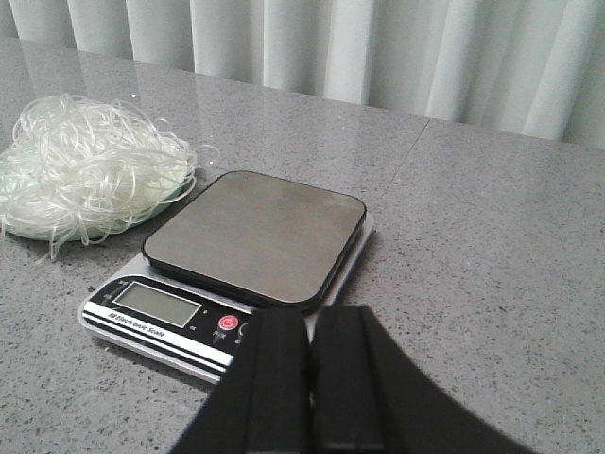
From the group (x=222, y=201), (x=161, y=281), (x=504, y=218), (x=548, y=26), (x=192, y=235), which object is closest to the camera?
(x=161, y=281)

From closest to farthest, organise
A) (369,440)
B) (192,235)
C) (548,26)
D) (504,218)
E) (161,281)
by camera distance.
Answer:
(369,440), (161,281), (192,235), (504,218), (548,26)

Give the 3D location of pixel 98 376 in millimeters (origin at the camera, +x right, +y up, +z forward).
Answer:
(-121, -97, 282)

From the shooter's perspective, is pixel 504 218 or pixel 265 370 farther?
pixel 504 218

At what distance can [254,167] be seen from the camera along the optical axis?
1.692 feet

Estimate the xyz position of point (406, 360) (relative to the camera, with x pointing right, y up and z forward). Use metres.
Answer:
(0.020, -0.027, 0.086)

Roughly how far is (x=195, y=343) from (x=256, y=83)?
0.59 metres

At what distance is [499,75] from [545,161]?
0.496ft

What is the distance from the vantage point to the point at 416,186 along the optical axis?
1.636ft

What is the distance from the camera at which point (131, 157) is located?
0.38 m

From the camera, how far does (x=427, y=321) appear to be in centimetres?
33.6

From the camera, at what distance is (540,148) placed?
59.9cm

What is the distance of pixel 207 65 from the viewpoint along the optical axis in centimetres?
79.1

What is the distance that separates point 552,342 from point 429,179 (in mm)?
231

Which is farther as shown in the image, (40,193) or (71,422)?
(40,193)

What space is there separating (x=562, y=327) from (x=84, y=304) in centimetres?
33.1

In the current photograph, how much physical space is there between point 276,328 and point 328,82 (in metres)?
0.67

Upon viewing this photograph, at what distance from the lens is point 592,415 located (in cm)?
27.9

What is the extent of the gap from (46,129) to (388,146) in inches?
14.72

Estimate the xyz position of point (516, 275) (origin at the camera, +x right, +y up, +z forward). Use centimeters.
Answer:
(17.8, -4.9, 38.4)

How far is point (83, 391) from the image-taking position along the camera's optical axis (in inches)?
10.79

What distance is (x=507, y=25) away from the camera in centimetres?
61.2

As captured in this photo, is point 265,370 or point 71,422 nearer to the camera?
point 265,370
